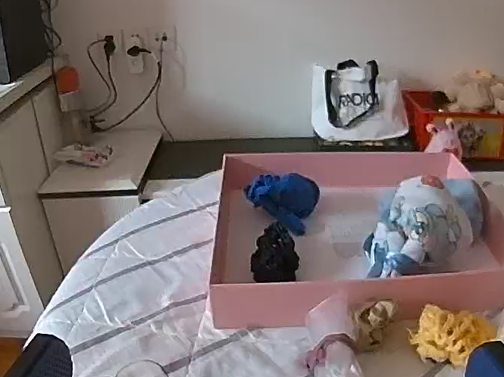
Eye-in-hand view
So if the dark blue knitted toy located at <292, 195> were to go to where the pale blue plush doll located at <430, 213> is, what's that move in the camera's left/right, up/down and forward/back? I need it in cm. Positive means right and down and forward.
(12.3, 1.9, -12.2)

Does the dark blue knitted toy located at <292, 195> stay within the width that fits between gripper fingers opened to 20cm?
yes

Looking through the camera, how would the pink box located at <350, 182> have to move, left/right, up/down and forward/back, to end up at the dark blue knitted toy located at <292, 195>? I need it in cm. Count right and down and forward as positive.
(-8.2, 2.2, -9.2)

